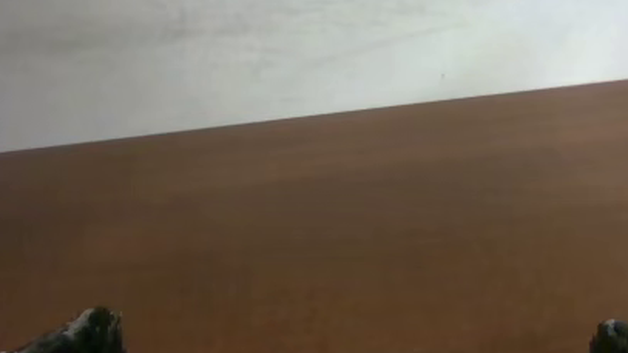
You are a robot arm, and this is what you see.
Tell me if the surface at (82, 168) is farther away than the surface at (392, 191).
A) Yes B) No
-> A
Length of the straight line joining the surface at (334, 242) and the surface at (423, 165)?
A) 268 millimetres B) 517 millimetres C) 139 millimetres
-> C
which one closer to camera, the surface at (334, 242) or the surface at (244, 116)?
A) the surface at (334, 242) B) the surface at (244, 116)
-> A
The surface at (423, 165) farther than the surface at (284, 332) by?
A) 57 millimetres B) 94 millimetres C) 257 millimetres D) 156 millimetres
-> D
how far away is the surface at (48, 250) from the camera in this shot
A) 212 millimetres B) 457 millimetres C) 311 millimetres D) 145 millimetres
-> B
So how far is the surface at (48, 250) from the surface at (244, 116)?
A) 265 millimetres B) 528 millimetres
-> A
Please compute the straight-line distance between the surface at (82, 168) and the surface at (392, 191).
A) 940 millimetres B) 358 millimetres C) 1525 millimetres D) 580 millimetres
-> B
